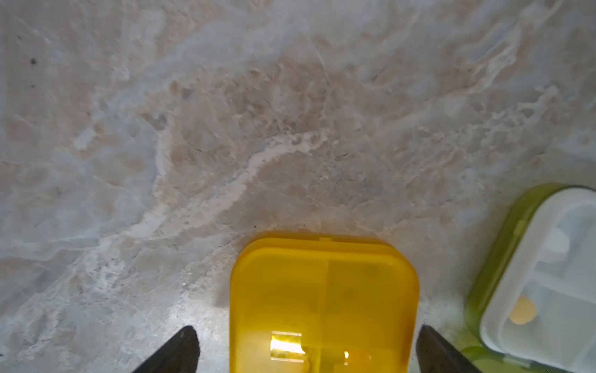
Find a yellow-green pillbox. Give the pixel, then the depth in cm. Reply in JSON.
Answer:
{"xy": [567, 288], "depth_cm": 9.1}

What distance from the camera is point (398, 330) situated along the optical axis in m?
0.09

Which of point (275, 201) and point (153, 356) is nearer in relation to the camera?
point (153, 356)

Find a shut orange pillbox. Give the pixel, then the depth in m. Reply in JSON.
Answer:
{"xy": [322, 306], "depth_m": 0.092}

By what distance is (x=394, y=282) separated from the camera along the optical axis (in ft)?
0.29

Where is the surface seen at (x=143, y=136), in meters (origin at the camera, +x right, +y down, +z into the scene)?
(-0.066, -0.020, 0.104)

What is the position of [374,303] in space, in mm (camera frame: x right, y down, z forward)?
(30, 43, 91)

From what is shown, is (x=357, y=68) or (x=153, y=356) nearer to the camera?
(x=153, y=356)

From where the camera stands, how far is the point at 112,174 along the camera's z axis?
4.18 inches

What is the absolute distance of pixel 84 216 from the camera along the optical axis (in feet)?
0.36

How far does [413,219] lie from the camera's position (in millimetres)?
106

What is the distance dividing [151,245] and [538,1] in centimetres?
18.9

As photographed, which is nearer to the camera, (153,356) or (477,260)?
(153,356)

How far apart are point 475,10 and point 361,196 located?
8.2cm

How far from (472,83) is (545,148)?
0.143 feet

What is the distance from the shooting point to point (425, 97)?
101 mm

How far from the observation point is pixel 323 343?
94 millimetres

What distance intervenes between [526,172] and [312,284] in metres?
0.11

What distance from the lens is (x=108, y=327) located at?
114 millimetres
